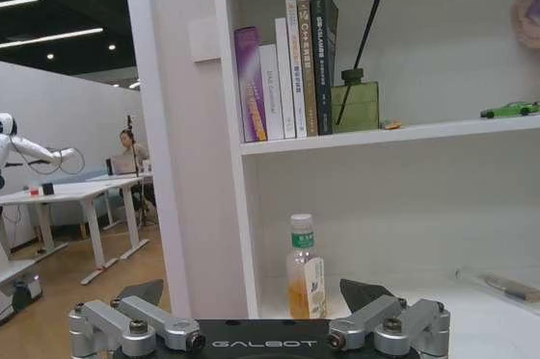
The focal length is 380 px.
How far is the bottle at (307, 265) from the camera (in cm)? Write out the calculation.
Actual size ≈ 6.9 cm
Edges: (286, 267), (323, 264)
Apparent size = √((323 - 286)² + (267 - 264)²) = 37 px
Depth = focal length · actual size / apparent size = 380 · 6.9 / 37 = 70.9 cm
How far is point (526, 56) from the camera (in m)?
0.767
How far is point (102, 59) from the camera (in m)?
5.683
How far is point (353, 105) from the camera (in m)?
0.718
